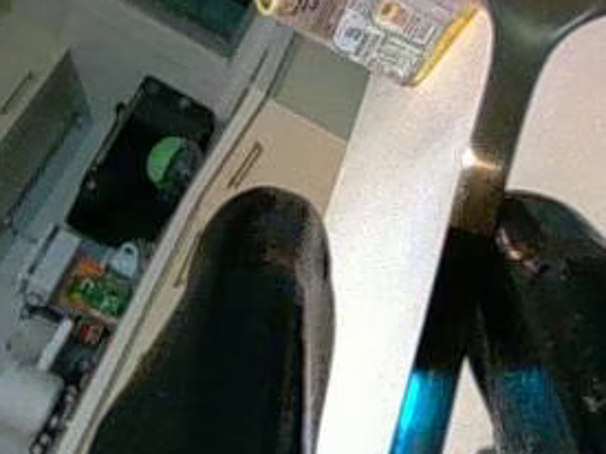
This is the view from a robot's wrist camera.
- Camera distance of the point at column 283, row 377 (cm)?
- ~6.8 centimeters.
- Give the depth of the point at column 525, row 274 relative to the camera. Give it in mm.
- ~84 millimeters.
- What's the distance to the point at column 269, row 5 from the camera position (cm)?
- ~59.4 centimeters.
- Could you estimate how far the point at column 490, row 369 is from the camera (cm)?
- ~9.5 centimeters.
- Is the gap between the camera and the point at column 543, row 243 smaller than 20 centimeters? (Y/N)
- Y.
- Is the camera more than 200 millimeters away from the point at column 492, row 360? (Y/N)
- N.
